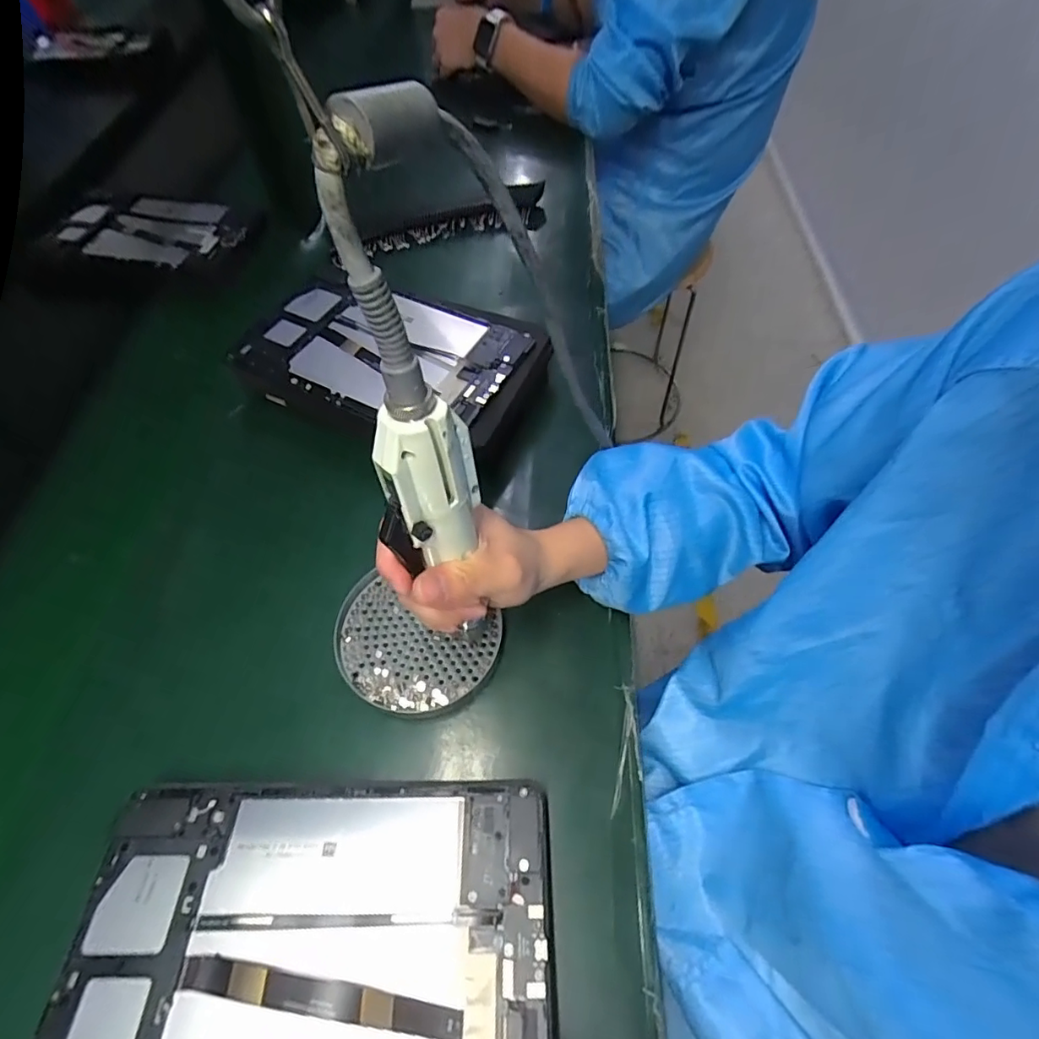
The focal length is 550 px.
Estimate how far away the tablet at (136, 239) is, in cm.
66.4
